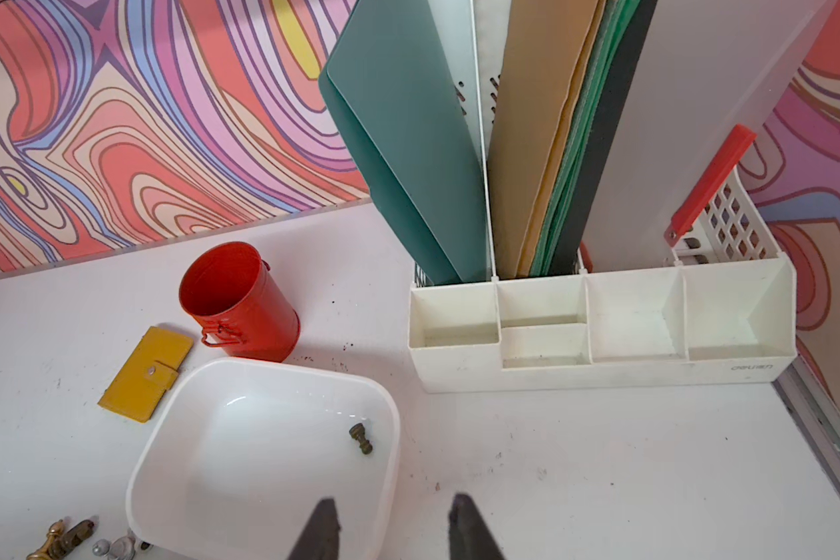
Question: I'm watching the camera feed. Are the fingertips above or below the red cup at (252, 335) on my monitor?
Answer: In the picture, the fingertips are below the red cup at (252, 335).

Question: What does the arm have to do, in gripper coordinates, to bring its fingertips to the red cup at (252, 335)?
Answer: It's 16.3 cm left, 20.0 cm down and 34.6 cm forward.

